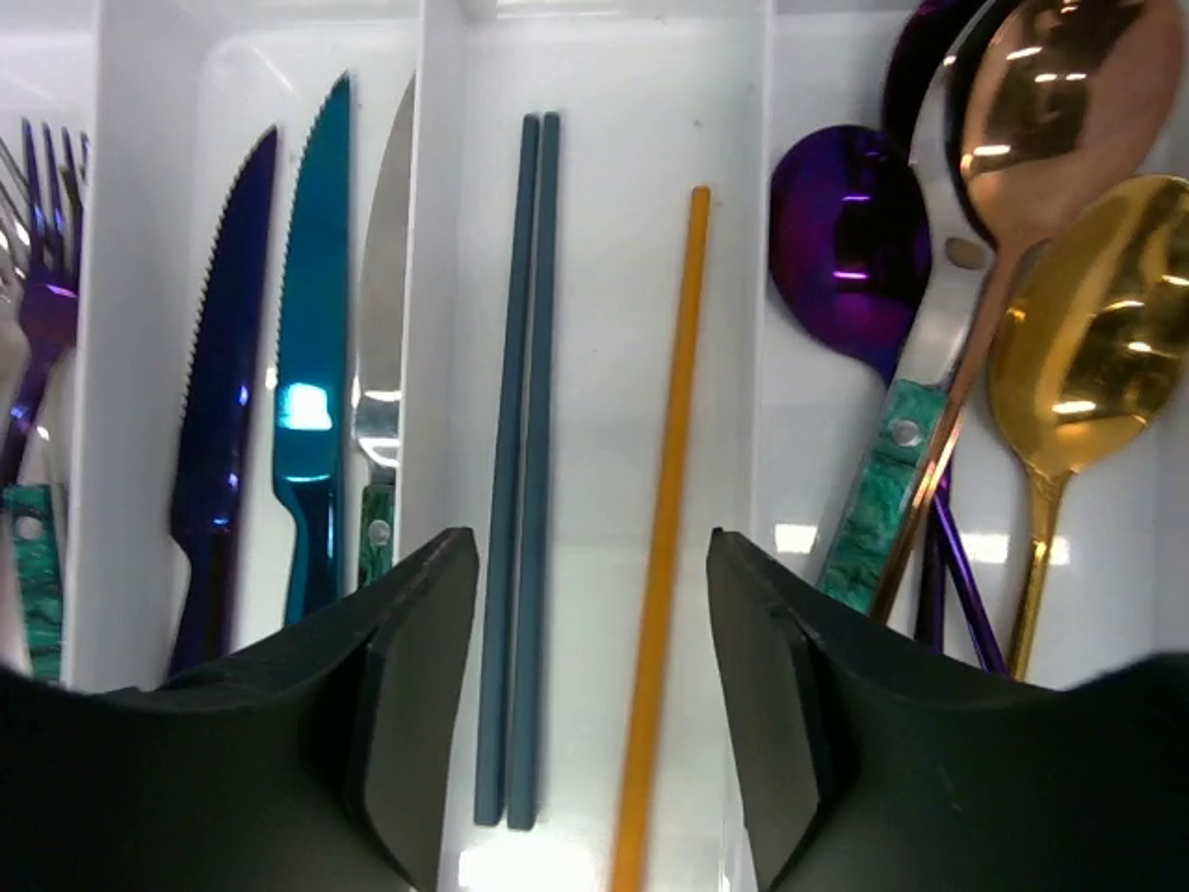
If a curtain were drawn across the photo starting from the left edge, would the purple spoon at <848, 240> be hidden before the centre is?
no
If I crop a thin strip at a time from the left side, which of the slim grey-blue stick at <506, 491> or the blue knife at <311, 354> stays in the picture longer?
the slim grey-blue stick
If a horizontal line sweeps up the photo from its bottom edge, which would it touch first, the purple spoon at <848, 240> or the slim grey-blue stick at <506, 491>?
the slim grey-blue stick
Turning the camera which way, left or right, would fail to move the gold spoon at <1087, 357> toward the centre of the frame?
left
